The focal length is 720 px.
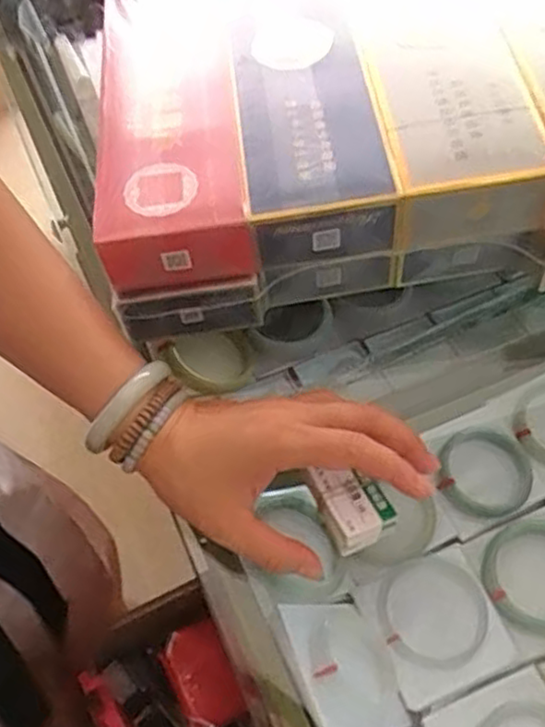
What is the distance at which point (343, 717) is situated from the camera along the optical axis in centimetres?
39.1

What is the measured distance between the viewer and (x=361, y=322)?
1.951ft

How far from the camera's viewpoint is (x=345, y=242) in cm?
42.7

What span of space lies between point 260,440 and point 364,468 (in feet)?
0.181

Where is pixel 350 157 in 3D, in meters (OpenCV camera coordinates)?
(0.046, -0.123, 0.425)

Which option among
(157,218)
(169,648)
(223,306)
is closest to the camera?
(157,218)

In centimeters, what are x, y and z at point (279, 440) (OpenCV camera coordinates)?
(0.3, 4.0, 37.4)

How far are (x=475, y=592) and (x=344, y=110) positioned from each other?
1.018 feet

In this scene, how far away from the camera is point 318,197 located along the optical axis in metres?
0.406

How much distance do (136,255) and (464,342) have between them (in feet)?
0.932

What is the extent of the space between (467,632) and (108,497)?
85.3 centimetres

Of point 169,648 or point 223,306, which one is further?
point 169,648

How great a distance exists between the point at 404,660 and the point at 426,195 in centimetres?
27.6

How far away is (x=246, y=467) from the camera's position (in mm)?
372

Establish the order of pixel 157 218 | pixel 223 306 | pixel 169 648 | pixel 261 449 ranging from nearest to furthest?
pixel 261 449 < pixel 157 218 < pixel 223 306 < pixel 169 648

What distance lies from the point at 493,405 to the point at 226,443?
0.812ft

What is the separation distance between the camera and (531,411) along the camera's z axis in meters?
0.535

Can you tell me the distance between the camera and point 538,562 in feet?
1.559

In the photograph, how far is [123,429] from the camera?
39.2 centimetres

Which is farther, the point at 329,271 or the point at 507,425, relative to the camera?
the point at 507,425

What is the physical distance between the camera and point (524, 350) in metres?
0.572

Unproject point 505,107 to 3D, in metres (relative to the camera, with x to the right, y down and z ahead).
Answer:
(0.140, -0.154, 0.434)

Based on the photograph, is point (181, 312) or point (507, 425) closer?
point (181, 312)
